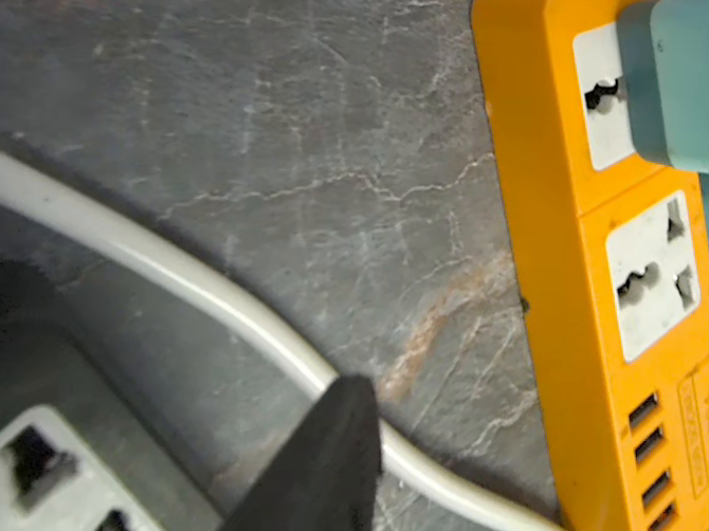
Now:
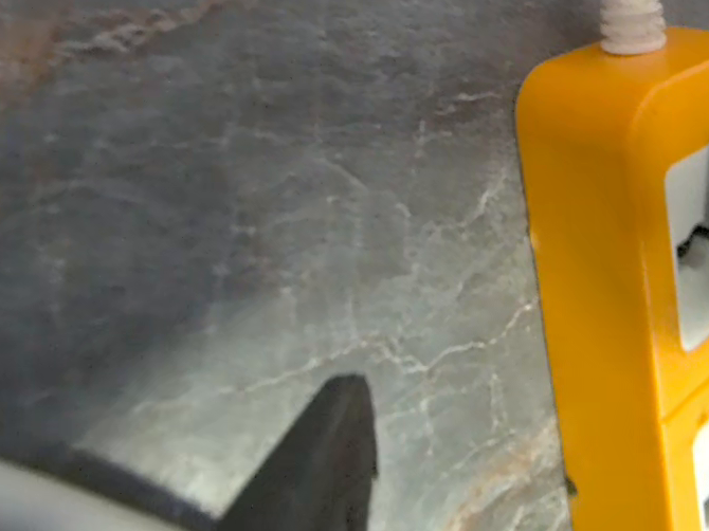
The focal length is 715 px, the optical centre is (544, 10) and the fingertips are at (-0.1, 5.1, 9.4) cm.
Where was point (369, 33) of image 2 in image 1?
out of view
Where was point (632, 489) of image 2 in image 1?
[557, 287]
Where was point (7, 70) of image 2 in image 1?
out of view
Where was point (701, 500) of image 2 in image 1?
[614, 286]
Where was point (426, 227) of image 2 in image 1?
[393, 95]
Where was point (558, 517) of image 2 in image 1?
[510, 331]
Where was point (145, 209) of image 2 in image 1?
[198, 63]
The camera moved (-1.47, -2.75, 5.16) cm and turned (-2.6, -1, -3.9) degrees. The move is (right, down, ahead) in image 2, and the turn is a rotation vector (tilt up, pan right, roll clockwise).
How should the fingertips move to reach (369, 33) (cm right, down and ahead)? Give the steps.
Match in image 1: out of view, so can't triangulate
Depth by eye ~ 12.1 cm
Right of the camera = (x - centre x) * depth / focal length = (369 - 544) * 12.1 / 715 = -3.0 cm
Down from the camera = (y - centre y) * depth / focal length = (33 - 10) * 12.1 / 715 = 0.4 cm
Offset = (right, down, depth) - fingertips = (-3.0, 0.4, 12.1) - (-0.1, 5.1, 9.4) = (-2.9, -4.7, 2.7) cm
Would the fingertips close on that exact spot? no
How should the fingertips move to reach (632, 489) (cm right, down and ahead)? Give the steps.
Match in image 1: (557, 287)
Lens distortion: small
Corrected for the turn = (557, 287) rotated by (2.6, 1, 3.9) degrees = (552, 251)
Disparity in y = 251 - 489 = -238 px
Pixels from centre = 251 - 10 = 241 px
Depth = (focal length * move down - pixels from centre * move ahead) / disparity = (715 * (-2.75) - 241 * 5.16) / (-238) = (-1966.25 - 1243.56) / (-238) = -3209.81 / (-238) = 13.5 cm
Right of the camera ~ 1.7 cm
Down from the camera ~ 8.5 cm
Offset = (right, down, depth) - fingertips = (1.7, 8.5, 13.5) - (-0.1, 5.1, 9.4) = (1.8, 3.4, 4.1) cm
Would the fingertips close on that exact spot? no
